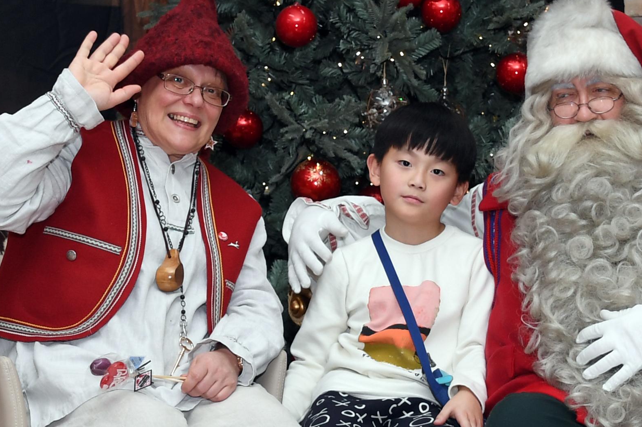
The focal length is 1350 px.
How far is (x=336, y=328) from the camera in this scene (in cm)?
307

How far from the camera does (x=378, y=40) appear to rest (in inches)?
150

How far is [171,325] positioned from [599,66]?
3.57 ft

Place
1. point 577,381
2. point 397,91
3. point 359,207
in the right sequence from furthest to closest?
1. point 397,91
2. point 359,207
3. point 577,381

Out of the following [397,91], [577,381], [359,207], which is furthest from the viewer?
[397,91]

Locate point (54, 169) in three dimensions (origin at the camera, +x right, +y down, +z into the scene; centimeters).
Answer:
(-53, -9, 274)

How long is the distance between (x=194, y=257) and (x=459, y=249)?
61cm

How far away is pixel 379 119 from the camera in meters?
3.78

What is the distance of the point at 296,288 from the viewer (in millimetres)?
3237

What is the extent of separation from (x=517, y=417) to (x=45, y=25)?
8.16 feet

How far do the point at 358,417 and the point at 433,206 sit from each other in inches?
20.5

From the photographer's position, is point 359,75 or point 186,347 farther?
point 359,75

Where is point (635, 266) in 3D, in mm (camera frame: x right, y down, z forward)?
(655, 109, 2784)

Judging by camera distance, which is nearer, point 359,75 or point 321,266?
point 321,266

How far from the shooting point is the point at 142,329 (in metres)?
2.81

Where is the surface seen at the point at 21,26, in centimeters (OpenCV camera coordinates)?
(-96, -60, 448)

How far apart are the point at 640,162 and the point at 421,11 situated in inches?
48.0

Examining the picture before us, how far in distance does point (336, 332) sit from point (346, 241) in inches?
9.5

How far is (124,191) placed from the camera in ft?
9.34

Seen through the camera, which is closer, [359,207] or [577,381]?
[577,381]

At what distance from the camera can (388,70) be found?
3854mm

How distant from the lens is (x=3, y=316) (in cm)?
279

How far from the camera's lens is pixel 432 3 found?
3.89 metres
